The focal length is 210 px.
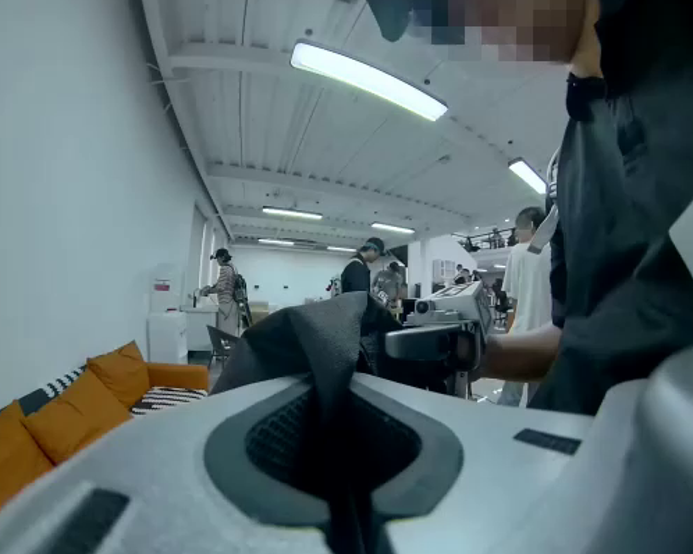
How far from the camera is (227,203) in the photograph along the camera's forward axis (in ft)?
12.520

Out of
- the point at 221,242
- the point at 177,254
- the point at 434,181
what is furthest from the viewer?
the point at 221,242

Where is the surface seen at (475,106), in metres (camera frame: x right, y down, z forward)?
(1.183, -1.494, 1.433)

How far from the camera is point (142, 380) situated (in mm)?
876

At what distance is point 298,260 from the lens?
198.73 inches

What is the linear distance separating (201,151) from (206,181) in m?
0.624

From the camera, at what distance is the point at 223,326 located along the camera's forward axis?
255.8 centimetres

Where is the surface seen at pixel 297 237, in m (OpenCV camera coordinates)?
(-1.143, -0.929, 4.764)

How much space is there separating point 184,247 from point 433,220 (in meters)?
4.577

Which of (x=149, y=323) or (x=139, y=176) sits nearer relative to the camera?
(x=139, y=176)

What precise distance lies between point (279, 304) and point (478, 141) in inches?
190.53

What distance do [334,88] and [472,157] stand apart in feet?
6.351

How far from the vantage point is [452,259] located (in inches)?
205.03

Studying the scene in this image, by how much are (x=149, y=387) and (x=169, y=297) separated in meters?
0.783

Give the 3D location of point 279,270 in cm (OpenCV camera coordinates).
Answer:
(-162.3, -14.9, 491.0)

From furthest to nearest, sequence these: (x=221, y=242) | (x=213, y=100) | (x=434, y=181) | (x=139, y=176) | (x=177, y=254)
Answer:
(x=221, y=242) > (x=434, y=181) > (x=177, y=254) > (x=213, y=100) > (x=139, y=176)

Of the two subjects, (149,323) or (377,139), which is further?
(377,139)

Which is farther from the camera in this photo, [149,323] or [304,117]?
[304,117]

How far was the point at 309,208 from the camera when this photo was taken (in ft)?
13.383

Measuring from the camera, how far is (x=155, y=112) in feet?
3.259

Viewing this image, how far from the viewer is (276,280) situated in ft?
16.076

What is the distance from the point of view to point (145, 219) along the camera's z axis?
1247 millimetres

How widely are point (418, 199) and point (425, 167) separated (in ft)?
3.642
